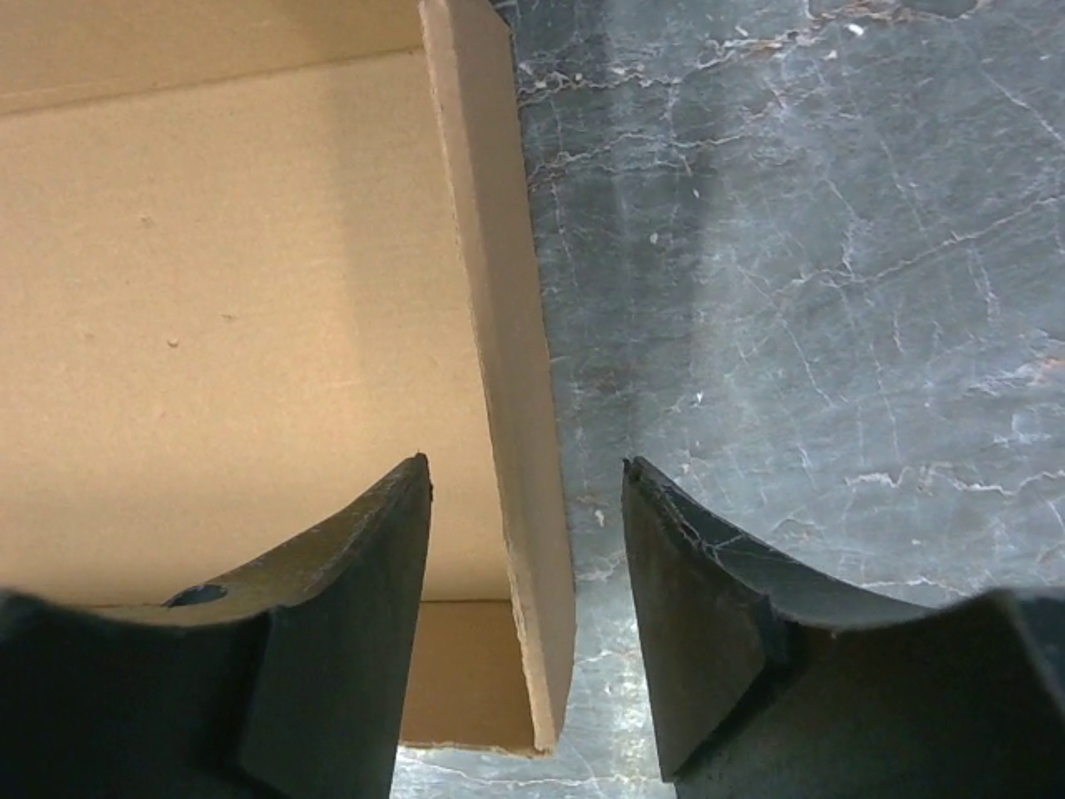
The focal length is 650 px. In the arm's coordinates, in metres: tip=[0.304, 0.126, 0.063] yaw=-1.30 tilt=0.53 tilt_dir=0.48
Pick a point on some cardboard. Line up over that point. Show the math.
Cardboard: at (272, 287)
Going straight down, the gripper lands at: (524, 475)
Gap right in the picture ~ -0.083 m
Gap up in the picture ~ 0.031 m
Picture right, in the arm's axes = (cos(yaw), sin(yaw)) = (cos(-1.30), sin(-1.30)) = (0.267, -0.964)
Picture up, in the arm's axes = (-sin(yaw), cos(yaw)) = (0.964, 0.267)
Move = gap right * picture right + gap up * picture up = -0.083 * (0.267, -0.964) + 0.031 * (0.964, 0.267) = (0.008, 0.088) m
New position = tip + move = (0.304, 0.126) + (0.008, 0.088) = (0.312, 0.214) m
Length of the move = sqrt(0.008**2 + 0.088**2) = 0.088 m
Lined up to begin with (within 0.02 m)? 0.088 >= 0.02, so no
